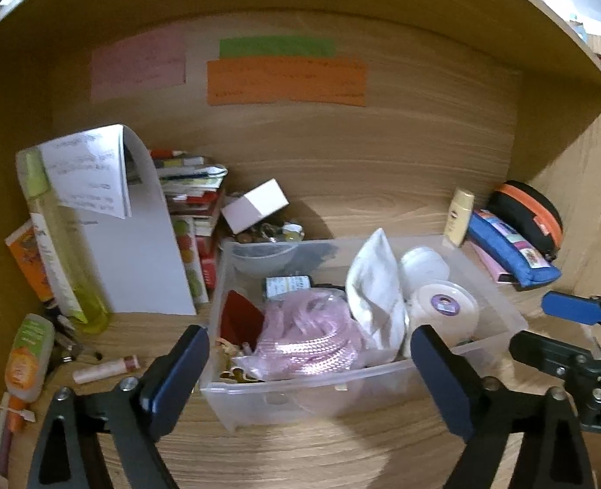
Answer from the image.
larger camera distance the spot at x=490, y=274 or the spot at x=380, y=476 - the spot at x=490, y=274
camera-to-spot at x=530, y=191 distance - 0.305 m
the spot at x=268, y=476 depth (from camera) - 0.138 m
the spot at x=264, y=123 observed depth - 0.318 m
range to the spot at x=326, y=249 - 0.278 m
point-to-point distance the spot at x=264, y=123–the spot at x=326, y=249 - 0.181 m
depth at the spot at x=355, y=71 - 0.296 m
